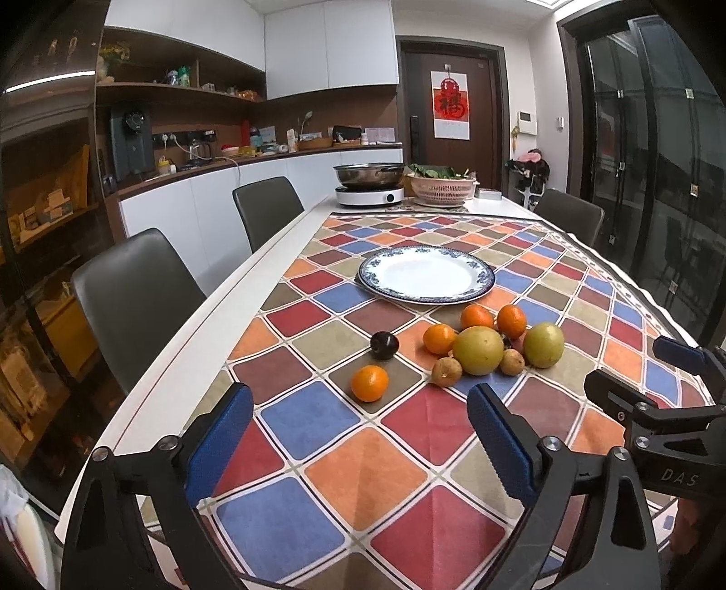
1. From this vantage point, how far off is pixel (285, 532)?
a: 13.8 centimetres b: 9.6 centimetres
a
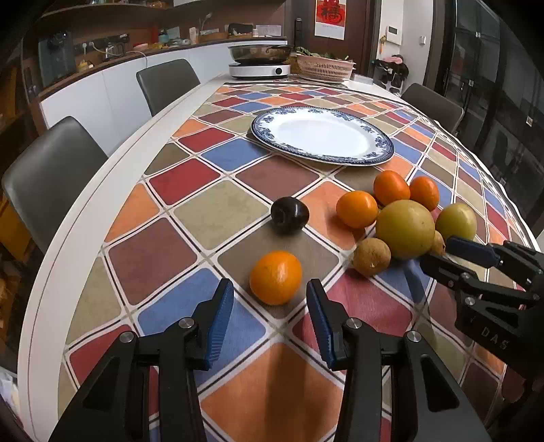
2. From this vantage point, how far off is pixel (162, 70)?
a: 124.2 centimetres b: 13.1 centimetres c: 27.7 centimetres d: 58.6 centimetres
d
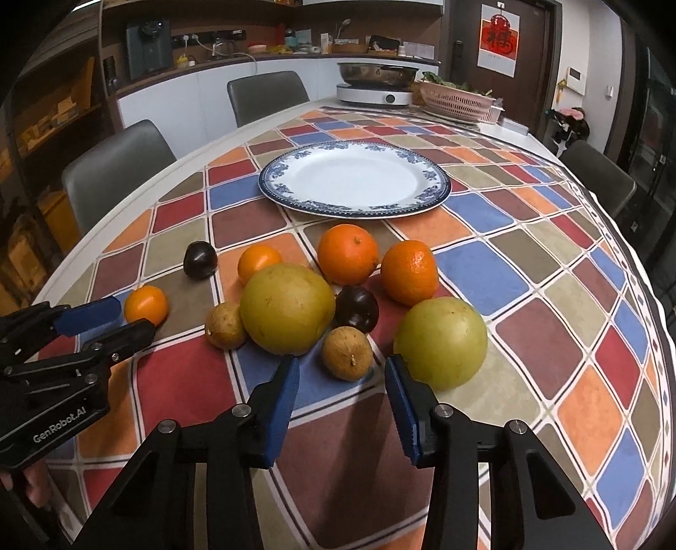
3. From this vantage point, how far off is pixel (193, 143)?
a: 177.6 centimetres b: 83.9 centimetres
b
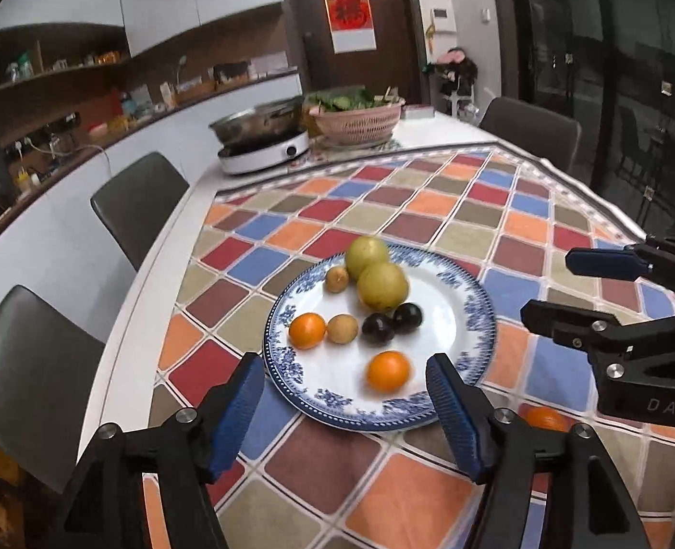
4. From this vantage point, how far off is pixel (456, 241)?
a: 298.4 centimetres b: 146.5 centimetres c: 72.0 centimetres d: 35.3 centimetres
d
